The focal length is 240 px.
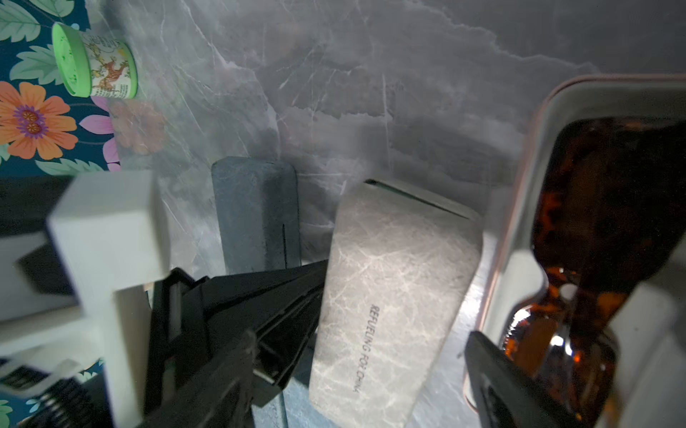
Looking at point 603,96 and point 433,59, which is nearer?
point 603,96

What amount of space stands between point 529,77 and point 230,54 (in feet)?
0.705

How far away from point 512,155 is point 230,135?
22.3 centimetres

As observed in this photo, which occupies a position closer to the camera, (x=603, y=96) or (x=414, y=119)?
(x=603, y=96)

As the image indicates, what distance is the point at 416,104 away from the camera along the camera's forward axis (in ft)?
0.436

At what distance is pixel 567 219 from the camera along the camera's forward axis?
103mm

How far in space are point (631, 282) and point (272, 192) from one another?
18.3 cm

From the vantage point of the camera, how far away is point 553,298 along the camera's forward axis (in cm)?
11.2

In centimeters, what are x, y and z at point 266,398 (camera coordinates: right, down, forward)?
(-4.6, 9.7, 13.2)

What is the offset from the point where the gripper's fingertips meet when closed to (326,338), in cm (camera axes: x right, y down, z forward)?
(-1.3, 1.4, 3.4)

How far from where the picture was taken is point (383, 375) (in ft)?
0.399

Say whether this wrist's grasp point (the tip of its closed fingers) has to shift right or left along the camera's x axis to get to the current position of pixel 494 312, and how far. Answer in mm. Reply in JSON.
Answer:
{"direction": "right", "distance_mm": 78}

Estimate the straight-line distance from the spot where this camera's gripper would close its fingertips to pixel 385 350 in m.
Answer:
0.030

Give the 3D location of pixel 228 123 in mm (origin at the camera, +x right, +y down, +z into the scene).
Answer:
(-112, -76, 223)

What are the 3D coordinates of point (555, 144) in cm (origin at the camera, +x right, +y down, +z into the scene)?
(8.9, -2.6, 10.3)

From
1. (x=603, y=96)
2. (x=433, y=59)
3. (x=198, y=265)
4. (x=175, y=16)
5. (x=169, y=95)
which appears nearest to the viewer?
(x=603, y=96)

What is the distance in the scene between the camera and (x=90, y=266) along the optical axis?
66 millimetres

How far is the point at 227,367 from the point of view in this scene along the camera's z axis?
87 mm

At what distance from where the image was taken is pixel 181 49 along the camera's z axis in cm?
23.7

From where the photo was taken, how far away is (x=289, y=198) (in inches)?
7.29

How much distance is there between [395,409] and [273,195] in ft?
0.459

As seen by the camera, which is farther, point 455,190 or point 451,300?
point 455,190

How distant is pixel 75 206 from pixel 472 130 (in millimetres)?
154

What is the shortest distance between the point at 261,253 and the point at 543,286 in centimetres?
17.0

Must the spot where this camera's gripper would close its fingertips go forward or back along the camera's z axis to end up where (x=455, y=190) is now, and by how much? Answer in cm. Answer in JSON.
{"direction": "forward", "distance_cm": 3.6}

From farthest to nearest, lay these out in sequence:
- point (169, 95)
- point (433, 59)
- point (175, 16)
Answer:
1. point (169, 95)
2. point (175, 16)
3. point (433, 59)

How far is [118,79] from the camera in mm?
282
